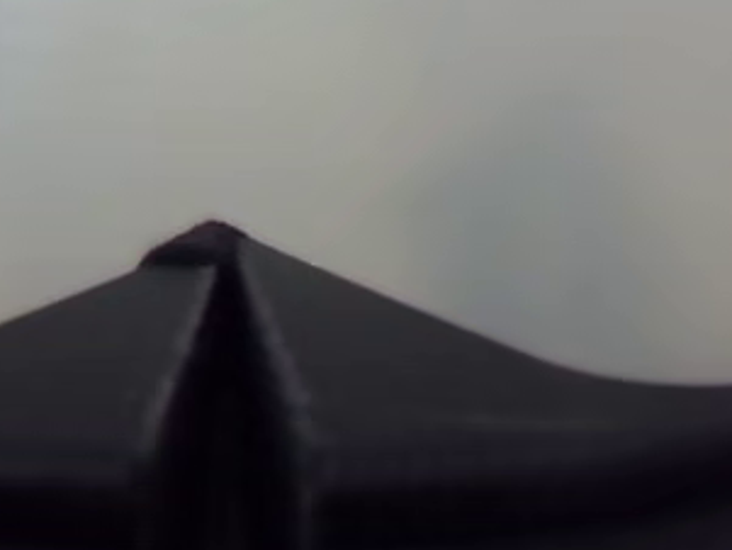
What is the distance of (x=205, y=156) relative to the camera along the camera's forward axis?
62.8 cm

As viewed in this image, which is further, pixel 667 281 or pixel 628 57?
pixel 667 281

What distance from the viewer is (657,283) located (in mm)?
663

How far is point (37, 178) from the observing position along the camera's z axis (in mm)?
656

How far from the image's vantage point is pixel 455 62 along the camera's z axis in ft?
1.862

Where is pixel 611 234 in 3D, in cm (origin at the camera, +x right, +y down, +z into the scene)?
(19.2, -2.4, 63.9)

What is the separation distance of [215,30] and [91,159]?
15.8cm

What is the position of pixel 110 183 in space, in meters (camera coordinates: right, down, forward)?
(-0.205, -0.070, 0.651)

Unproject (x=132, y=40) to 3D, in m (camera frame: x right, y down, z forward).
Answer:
(-0.170, -0.169, 0.576)

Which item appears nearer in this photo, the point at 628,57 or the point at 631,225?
the point at 628,57

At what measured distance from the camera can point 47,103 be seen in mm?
613

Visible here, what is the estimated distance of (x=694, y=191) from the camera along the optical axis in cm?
61.2

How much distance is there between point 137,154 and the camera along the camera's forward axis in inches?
24.92

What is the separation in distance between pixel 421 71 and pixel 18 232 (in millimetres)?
380

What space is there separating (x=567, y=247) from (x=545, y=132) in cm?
10.2

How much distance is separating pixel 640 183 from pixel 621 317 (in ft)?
0.415

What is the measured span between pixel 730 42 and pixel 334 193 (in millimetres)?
316

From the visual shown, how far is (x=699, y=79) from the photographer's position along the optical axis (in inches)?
22.04

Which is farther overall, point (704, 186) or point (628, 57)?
point (704, 186)

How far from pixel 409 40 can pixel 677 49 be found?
0.193 m

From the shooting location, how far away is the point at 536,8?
21.26 inches
